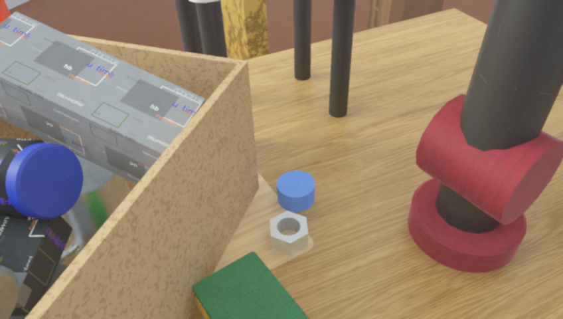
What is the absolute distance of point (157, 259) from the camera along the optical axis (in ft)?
1.107

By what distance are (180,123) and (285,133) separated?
0.262m

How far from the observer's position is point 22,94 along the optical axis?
14.77 inches

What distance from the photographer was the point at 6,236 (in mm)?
359

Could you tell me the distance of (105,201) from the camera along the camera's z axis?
1.373ft

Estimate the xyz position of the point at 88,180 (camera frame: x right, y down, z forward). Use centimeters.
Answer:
(-20.3, 2.2, 47.4)

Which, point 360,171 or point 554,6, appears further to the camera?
point 360,171

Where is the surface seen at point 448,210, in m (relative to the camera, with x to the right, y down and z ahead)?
(0.163, 0.050, 0.439)

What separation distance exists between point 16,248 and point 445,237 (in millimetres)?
374

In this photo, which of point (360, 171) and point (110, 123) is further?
point (360, 171)

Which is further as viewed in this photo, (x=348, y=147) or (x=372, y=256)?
(x=348, y=147)

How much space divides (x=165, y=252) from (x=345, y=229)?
0.702 ft

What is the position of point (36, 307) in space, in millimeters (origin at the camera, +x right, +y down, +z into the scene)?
(-129, 78, 237)

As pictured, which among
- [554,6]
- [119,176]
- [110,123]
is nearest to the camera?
[554,6]

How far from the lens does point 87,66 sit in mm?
391

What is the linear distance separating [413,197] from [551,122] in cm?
28.7

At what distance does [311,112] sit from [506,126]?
333mm

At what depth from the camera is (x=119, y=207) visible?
0.290 metres

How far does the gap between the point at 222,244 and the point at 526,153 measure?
0.291m

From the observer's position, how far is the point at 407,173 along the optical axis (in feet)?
1.821

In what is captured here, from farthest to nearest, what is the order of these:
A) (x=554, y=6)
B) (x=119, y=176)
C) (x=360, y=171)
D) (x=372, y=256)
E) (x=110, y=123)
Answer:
1. (x=360, y=171)
2. (x=372, y=256)
3. (x=119, y=176)
4. (x=110, y=123)
5. (x=554, y=6)

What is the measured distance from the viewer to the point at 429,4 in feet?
7.006

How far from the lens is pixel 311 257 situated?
0.464 meters
